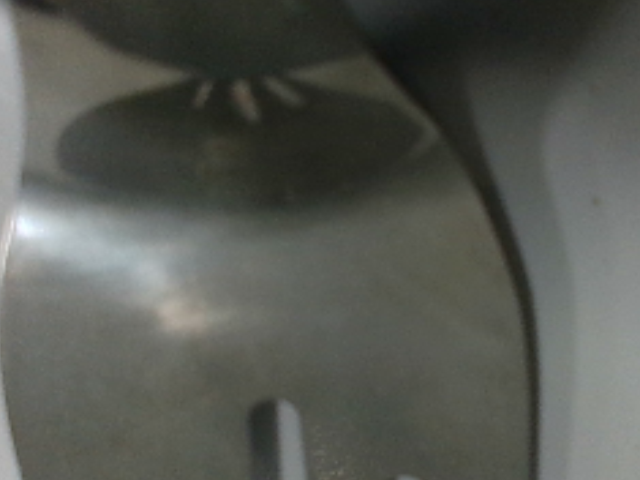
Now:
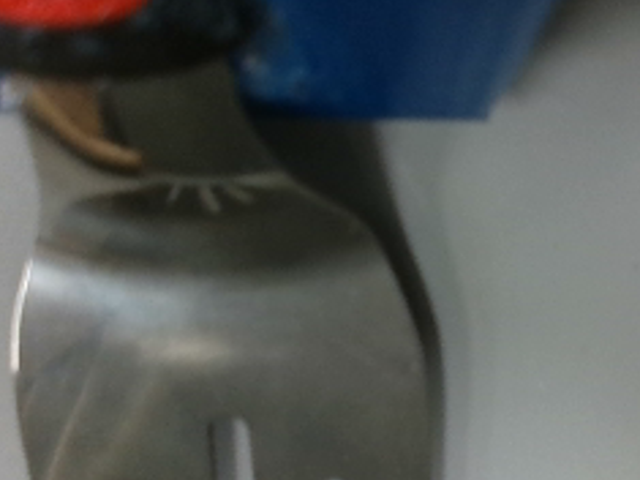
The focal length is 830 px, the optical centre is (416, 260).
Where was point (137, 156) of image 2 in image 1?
moved
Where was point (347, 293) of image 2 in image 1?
moved
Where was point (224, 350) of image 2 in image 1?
moved
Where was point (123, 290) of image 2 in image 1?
moved
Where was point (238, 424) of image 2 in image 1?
moved
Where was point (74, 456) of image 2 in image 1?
moved
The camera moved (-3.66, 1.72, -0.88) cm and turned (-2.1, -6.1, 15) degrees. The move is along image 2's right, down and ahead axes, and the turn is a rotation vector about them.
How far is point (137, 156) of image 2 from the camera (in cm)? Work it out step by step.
Match in image 1: it moved, so can't triangulate
Depth by eye ≈ 6.7 cm
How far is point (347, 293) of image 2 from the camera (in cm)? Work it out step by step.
Match in image 1: it moved, so can't triangulate
Depth by eye ≈ 7.9 cm
